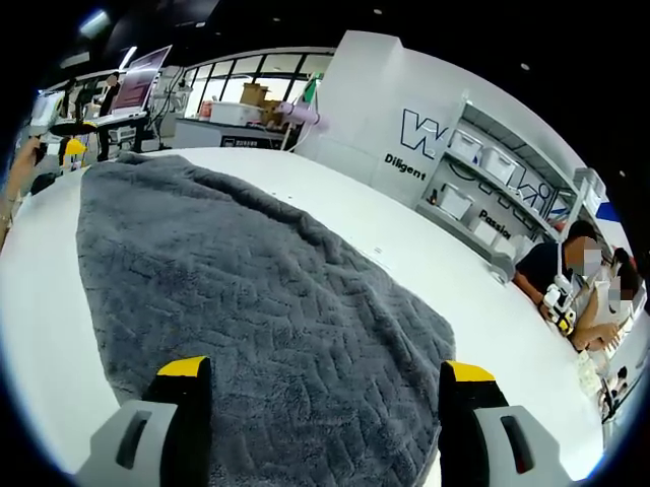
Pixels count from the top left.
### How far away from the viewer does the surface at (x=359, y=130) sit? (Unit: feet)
That's 7.1 ft.

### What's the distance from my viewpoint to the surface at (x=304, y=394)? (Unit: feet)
It's 0.4 ft away.

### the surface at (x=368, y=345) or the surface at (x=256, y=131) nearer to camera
That's the surface at (x=368, y=345).

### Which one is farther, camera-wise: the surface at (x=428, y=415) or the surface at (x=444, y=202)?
The surface at (x=444, y=202) is deeper.

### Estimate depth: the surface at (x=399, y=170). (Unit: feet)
Estimated at 7.3 ft.

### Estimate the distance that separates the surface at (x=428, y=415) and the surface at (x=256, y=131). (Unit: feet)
They're about 8.2 ft apart.

